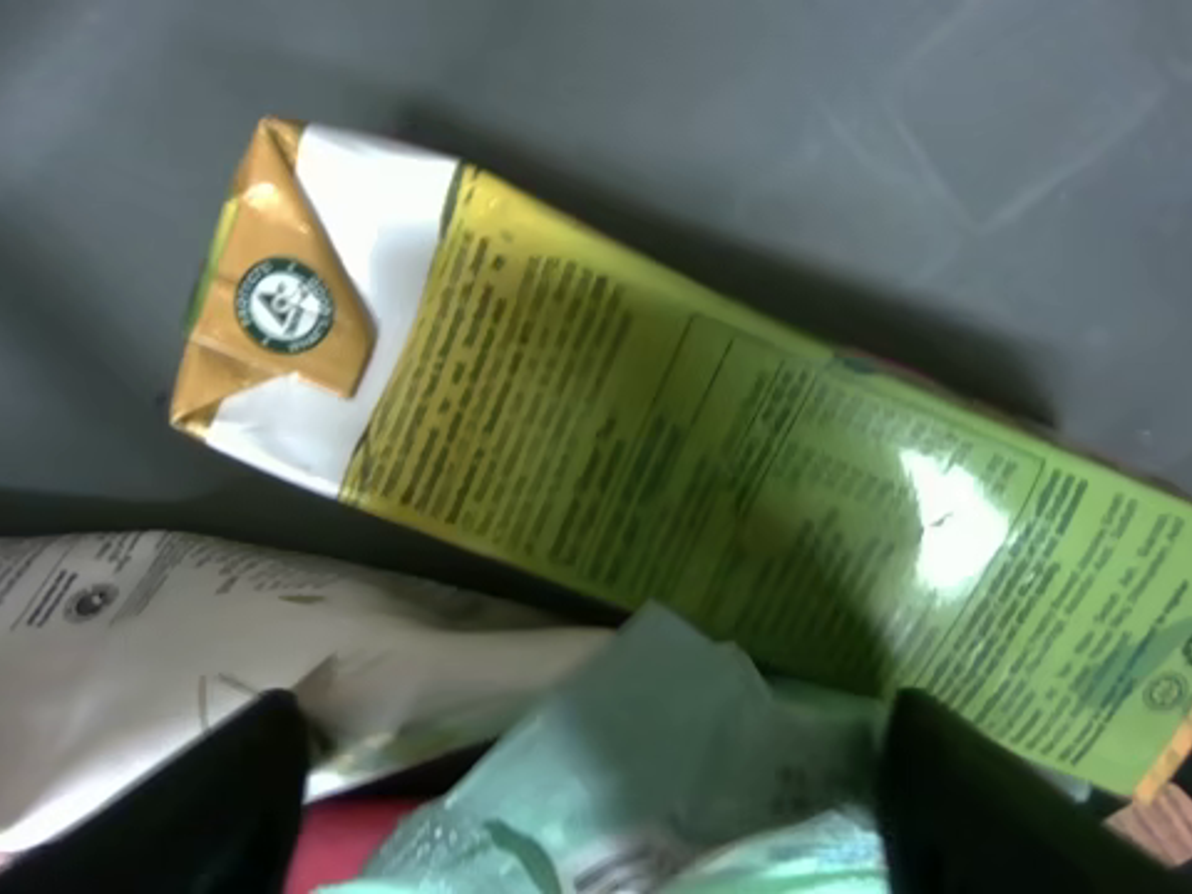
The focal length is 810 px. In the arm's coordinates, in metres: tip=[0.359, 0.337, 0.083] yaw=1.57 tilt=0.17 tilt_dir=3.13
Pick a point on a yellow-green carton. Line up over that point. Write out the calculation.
Yellow-green carton: pixel (778, 473)
Where the gripper would land: (572, 734)
Error right in the picture ≈ 0.026 m
Error up in the picture ≈ 0.028 m
Picture right, in the arm's axes = (cos(yaw), sin(yaw)) = (cos(1.57), sin(1.57)) = (0.001, 1.000)
Picture up, in the arm's axes = (-sin(yaw), cos(yaw)) = (-1.000, 0.001)
Move = error right × picture right + error up × picture up = 0.026 × (0.001, 1.000) + 0.028 × (-1.000, 0.001) = (-0.028, 0.026) m
Target = tip + move = (0.359, 0.337) + (-0.028, 0.026) = (0.331, 0.363) m
Length of the move = √((-0.028)² + 0.026²) = 0.038 m
Lined up before the move (within 0.02 m)? 0.038 ≥ 0.02, so no
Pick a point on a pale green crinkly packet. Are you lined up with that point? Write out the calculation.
Pale green crinkly packet: pixel (701, 731)
Where the gripper would land: (572, 734)
Error right in the picture ≈ 0.014 m
Error up in the picture ≈ 0.006 m
Picture right, in the arm's axes = (cos(yaw), sin(yaw)) = (cos(1.57), sin(1.57)) = (0.001, 1.000)
Picture up, in the arm's axes = (-sin(yaw), cos(yaw)) = (-1.000, 0.001)
Move = error right × picture right + error up × picture up = 0.014 × (0.001, 1.000) + 0.006 × (-1.000, 0.001) = (-0.006, 0.014) m
Target = tip + move = (0.359, 0.337) + (-0.006, 0.014) = (0.353, 0.351) m
Length of the move = √((-0.006)² + 0.014²) = 0.015 m
Lined up (within 0.02 m)? 0.015 < 0.02, so yes
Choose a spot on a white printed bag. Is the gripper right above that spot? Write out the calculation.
White printed bag: pixel (31, 632)
Where the gripper would land: (572, 734)
Error right in the picture ≈ -0.085 m
Error up in the picture ≈ -0.003 m
Picture right, in the arm's axes = (cos(yaw), sin(yaw)) = (cos(1.57), sin(1.57)) = (0.001, 1.000)
Picture up, in the arm's axes = (-sin(yaw), cos(yaw)) = (-1.000, 0.001)
Move = error right × picture right + error up × picture up = -0.085 × (0.001, 1.000) + (-0.003) × (-1.000, 0.001) = (0.003, -0.085) m
Target = tip + move = (0.359, 0.337) + (0.003, -0.085) = (0.362, 0.252) m
Length of the move = √(0.003² + (-0.085)²) = 0.085 m
Lined up (within 0.02 m)? 0.085 ≥ 0.02, so no
